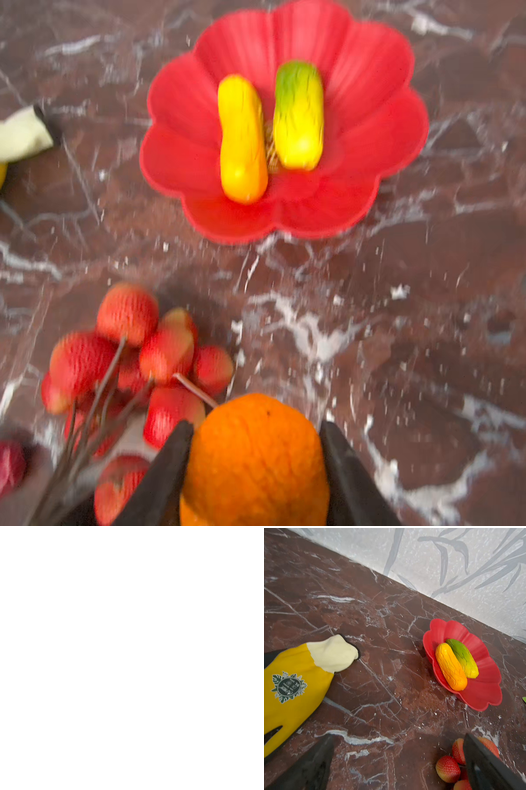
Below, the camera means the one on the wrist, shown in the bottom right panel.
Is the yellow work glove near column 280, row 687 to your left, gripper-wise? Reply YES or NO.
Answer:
YES.
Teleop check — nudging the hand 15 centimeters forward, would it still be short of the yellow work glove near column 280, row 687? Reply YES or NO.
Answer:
NO.
